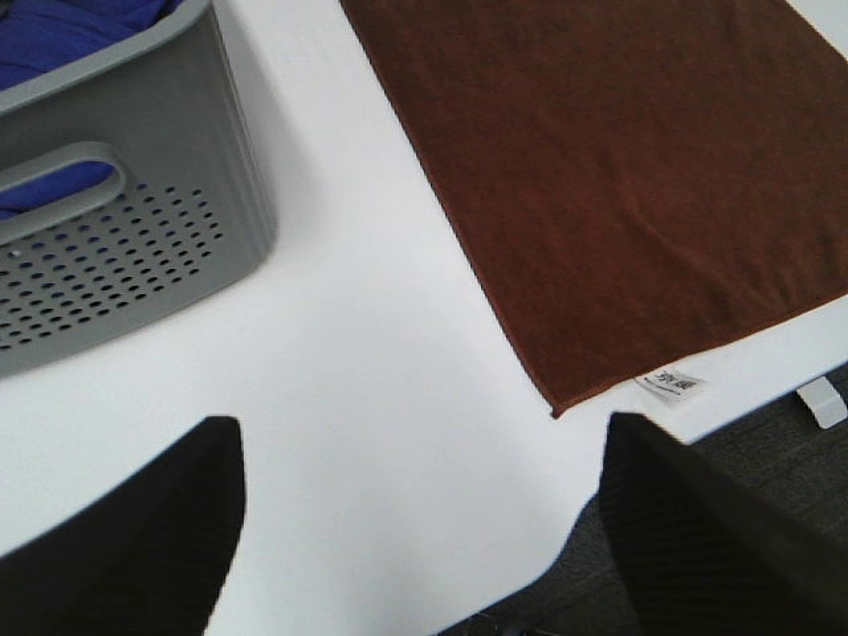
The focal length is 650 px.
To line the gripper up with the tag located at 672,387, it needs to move 15 cm to the right.
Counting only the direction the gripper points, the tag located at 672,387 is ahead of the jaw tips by 23 cm.
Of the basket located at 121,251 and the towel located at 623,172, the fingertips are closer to the basket.
